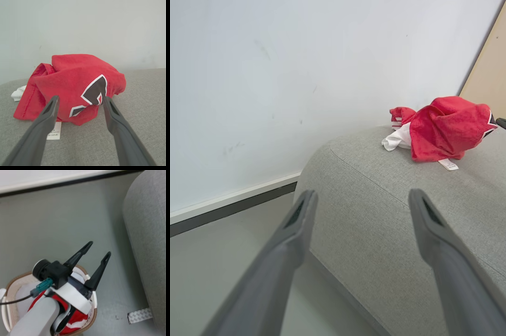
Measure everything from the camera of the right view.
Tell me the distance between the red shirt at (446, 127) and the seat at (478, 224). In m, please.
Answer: That's roughly 0.175 meters.
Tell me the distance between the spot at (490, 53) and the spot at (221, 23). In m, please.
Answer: That's roughly 1.382 meters.
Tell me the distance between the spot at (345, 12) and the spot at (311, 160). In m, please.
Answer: That's roughly 0.407 meters.
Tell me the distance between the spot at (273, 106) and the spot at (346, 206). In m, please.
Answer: That's roughly 0.345 meters.
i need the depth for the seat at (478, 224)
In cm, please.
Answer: 31.3 centimeters from the camera.
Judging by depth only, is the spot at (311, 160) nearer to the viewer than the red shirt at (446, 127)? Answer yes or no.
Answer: no
